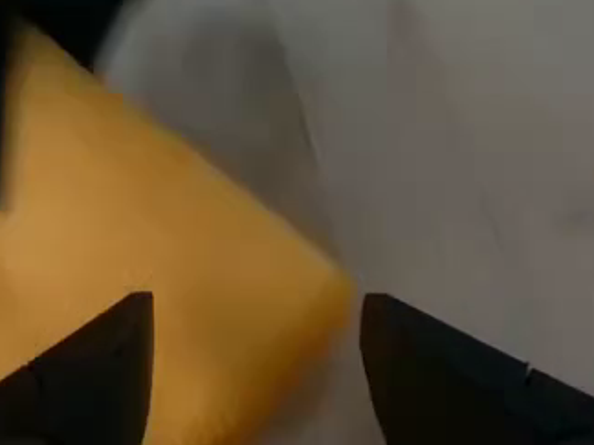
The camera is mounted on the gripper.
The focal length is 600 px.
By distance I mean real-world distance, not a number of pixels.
Checking: how far is the spot at pixel <582, 315> from the spot at pixel <131, 152>?
Answer:
4.4 in.
How far is the spot at pixel <406, 116> from where the picture was taken?
Answer:
7.1 in.
Which is further off, the spot at pixel <145, 268> or the spot at pixel <417, 361>?
Answer:
The spot at pixel <145, 268>.
For this image, is the spot at pixel <131, 152> less than 10 in away from the camera? Write 1 for yes and 0 for no.
Answer:
1
How far apart are the spot at pixel <417, 361> and the spot at pixel <406, 116> in real space, point to point?
Answer:
4.2 in.
What's the length of the vector from the spot at pixel <362, 156> to the spot at pixel <470, 4>?
Answer:
2.8 in.
Say the depth of the spot at pixel <470, 4>.
Answer:
8.0 in.
Along the viewing direction, how far away is the spot at pixel <362, 156>?
Answer:
6.8 in.
